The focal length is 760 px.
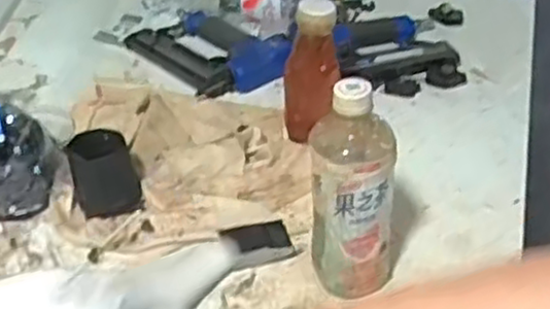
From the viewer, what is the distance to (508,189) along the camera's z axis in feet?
2.628

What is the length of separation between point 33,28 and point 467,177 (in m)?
0.633

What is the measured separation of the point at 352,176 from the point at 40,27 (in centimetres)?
65.4

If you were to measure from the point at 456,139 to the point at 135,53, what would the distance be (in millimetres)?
437

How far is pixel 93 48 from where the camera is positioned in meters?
1.050

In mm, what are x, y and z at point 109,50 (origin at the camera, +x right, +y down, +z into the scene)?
(-218, -137, 1045)

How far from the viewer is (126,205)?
760mm

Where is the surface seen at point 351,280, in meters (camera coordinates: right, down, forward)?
(0.067, 0.111, 0.660)

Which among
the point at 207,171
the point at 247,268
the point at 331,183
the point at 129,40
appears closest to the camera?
the point at 331,183

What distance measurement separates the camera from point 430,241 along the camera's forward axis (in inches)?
29.27

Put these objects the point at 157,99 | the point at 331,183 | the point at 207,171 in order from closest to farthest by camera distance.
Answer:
the point at 331,183 < the point at 207,171 < the point at 157,99

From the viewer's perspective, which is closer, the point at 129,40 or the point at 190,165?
the point at 190,165

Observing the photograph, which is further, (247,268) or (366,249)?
(247,268)

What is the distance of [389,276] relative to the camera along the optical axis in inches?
26.87

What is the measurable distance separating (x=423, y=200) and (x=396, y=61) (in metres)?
0.256

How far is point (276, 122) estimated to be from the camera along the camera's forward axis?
0.910 metres

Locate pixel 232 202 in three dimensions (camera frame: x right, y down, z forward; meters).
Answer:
(-0.042, 0.049, 0.774)

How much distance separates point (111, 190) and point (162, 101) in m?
0.191

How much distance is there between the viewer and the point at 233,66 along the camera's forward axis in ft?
3.134

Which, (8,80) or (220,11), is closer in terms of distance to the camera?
(8,80)

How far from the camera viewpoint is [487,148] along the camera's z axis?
85.8 centimetres

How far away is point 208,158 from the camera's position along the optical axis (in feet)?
2.664

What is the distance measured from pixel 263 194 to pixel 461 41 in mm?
448
